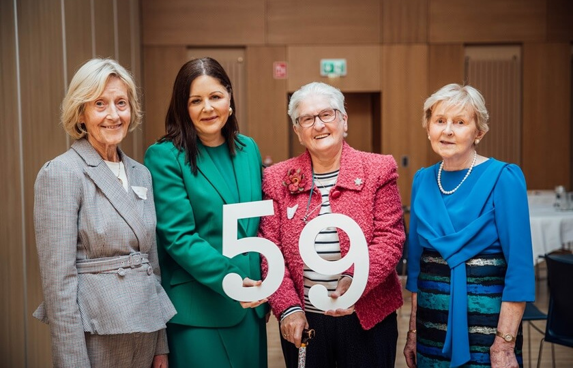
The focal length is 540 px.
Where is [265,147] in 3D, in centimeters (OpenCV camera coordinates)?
(-29, -52, 759)

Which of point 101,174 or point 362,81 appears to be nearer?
point 101,174

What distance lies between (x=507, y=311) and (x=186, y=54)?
652 centimetres

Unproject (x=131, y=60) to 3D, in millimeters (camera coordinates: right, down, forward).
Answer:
(-2000, -1596, 6910)

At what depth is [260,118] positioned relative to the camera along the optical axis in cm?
759

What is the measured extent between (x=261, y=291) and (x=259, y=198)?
1.37 feet

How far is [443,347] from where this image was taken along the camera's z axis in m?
1.90

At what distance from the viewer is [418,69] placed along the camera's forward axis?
759 cm

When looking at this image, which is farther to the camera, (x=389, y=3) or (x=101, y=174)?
(x=389, y=3)

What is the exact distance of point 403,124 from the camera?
25.0 feet

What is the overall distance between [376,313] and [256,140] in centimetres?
575

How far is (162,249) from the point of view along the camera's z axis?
2045 mm

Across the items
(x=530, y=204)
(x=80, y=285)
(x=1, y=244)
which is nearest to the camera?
(x=80, y=285)

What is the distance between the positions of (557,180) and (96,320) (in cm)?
752

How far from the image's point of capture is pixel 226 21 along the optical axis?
24.5ft

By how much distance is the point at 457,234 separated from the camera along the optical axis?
1.86 m

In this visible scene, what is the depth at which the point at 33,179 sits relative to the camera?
3441 mm

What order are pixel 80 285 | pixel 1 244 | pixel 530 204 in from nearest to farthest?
pixel 80 285
pixel 1 244
pixel 530 204

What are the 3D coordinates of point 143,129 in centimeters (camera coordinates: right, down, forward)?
(-201, -76, 752)

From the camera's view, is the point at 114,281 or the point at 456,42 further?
the point at 456,42

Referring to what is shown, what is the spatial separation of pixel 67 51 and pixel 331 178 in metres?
2.90

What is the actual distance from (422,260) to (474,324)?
290mm

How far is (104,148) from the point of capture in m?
1.86
